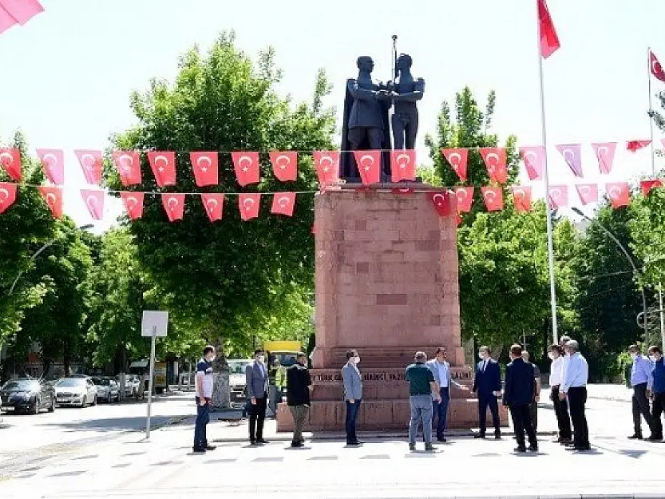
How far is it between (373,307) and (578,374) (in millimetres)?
6215

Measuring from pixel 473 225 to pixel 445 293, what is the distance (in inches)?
827

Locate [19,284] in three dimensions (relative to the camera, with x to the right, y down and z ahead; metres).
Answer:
(-12.22, 1.37, 34.58)

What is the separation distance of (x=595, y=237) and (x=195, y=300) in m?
48.8

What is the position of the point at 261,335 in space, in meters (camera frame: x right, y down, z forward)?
(-2.74, 3.33, 33.87)

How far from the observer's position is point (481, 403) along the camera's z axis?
16861mm

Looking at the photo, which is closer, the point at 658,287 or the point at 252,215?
the point at 252,215

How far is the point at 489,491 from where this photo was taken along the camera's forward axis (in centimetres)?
958

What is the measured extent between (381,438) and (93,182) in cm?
899

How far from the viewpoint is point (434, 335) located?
19458 millimetres

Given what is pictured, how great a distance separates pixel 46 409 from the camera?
39.6 m

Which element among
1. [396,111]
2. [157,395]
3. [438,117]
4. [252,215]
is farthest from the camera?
[157,395]

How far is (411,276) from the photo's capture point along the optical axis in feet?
64.5

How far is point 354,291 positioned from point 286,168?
412cm

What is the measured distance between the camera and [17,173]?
65.9ft

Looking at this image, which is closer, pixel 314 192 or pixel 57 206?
pixel 57 206

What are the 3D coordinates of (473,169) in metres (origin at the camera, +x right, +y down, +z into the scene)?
(6.53, -3.71, 40.52)

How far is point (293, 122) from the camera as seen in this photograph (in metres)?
32.7

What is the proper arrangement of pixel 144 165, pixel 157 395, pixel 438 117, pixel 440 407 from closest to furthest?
pixel 440 407
pixel 144 165
pixel 438 117
pixel 157 395

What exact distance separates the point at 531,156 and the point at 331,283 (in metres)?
5.81

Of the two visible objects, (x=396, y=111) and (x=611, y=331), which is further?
(x=611, y=331)

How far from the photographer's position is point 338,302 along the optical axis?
769 inches

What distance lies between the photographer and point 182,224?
30270 millimetres
